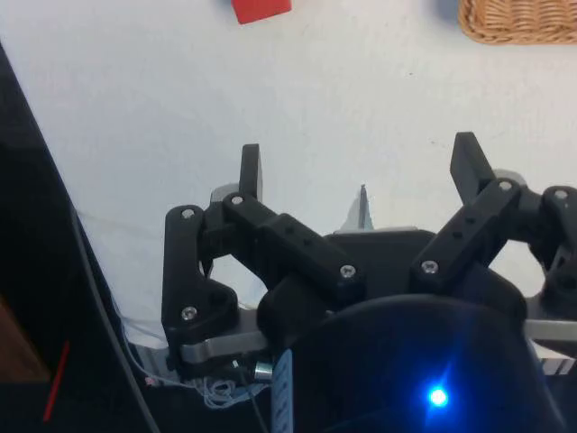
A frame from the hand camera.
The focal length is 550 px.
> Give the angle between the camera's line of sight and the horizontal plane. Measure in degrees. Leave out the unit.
45
